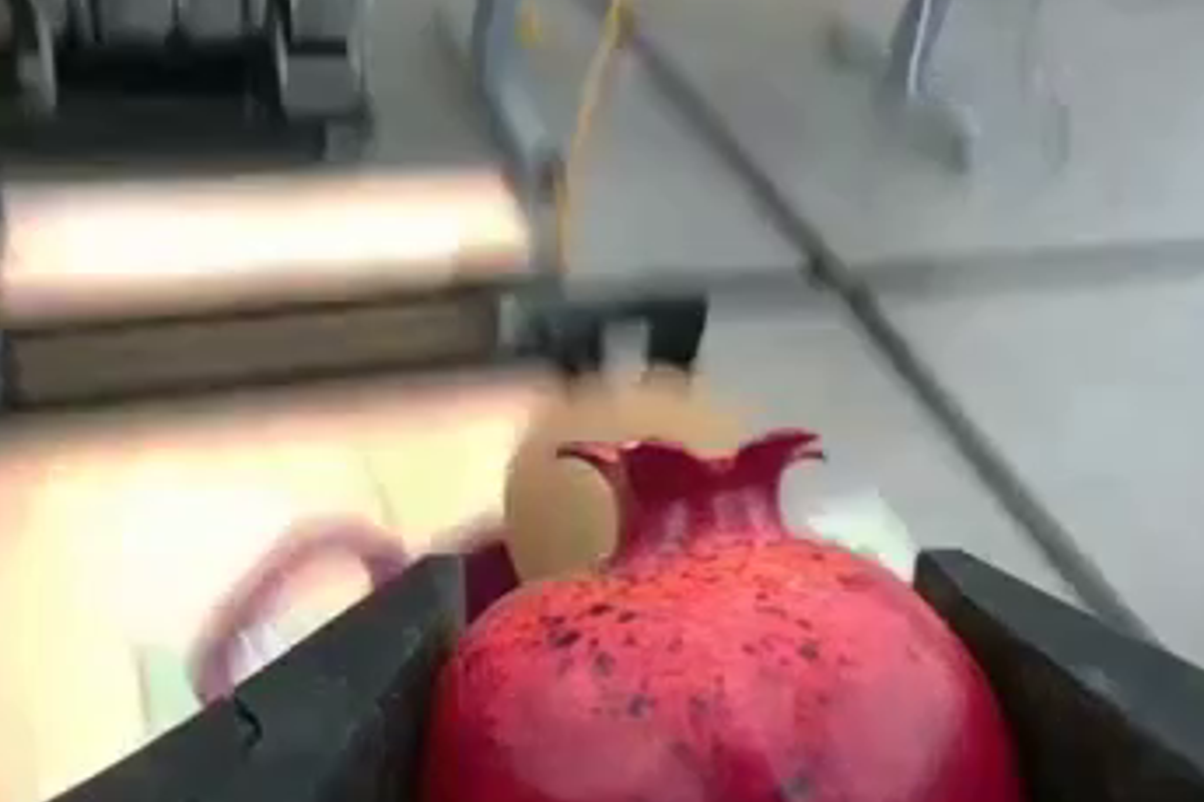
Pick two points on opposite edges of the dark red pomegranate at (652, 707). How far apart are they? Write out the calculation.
Real size ~ 4.2 cm
Edges: (432, 707), (999, 707)
Size in the image = 999 - 432 = 567 px
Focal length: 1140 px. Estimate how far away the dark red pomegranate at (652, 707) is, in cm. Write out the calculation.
Distance = focal length * real size / size in the image = 1140 * 4.2 / 567 = 8.4 cm
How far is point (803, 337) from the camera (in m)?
2.140
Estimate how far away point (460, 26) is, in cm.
291.1
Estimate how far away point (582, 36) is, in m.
2.935
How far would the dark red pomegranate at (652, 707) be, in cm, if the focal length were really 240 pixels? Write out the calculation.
Distance = focal length * real size / size in the image = 240 * 4.2 / 567 = 1.8 cm
